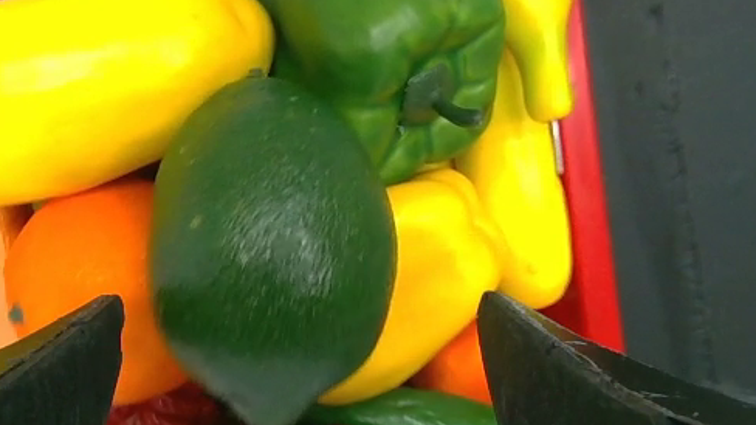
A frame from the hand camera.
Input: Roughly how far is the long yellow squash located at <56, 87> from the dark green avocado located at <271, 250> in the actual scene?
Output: Around 2.9 inches
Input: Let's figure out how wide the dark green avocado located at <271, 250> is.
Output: Around 2.7 inches
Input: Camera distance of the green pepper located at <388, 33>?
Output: Around 6.6 inches
